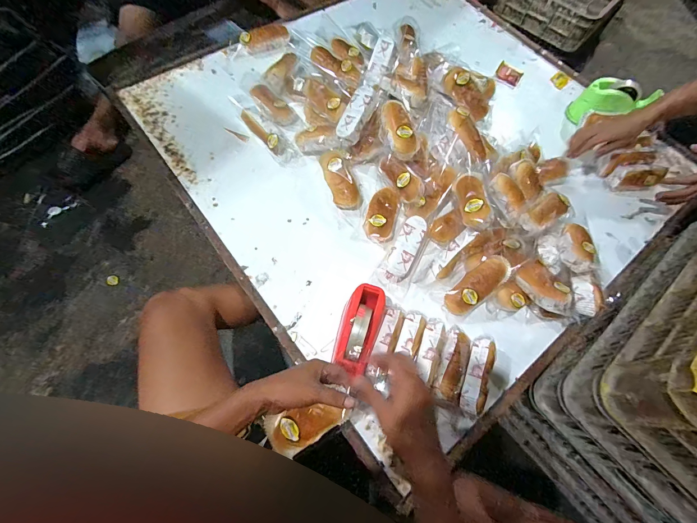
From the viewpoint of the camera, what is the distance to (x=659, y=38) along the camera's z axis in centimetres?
175.2

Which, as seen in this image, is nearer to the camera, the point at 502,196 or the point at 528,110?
the point at 502,196

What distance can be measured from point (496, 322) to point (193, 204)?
726mm

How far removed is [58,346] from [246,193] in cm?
71.5

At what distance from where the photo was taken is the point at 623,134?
0.77 metres

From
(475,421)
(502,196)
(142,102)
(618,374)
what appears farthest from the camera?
(142,102)

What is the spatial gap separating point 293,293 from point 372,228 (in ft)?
0.75

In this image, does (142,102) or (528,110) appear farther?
(528,110)

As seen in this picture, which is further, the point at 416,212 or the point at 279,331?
the point at 416,212

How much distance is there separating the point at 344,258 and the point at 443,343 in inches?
10.85

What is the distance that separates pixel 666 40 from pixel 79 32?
289.5 cm

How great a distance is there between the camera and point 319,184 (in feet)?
2.57

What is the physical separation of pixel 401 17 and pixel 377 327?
1.07 m

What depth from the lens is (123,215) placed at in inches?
41.69

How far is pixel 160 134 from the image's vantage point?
79.6 centimetres

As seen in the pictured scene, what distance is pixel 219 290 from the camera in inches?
24.74

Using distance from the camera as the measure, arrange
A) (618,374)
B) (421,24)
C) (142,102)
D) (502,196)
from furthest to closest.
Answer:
(421,24) > (142,102) > (502,196) > (618,374)

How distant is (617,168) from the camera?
0.81 m

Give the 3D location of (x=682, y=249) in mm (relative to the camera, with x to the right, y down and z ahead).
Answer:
(698, -25, 654)

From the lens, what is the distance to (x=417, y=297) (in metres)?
0.68

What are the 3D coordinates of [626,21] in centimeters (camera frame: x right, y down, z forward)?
(168.4, -145.6, 190.3)

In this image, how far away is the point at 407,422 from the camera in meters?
0.37

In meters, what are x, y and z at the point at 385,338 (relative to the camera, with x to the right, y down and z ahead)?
(0.069, 0.144, 0.583)
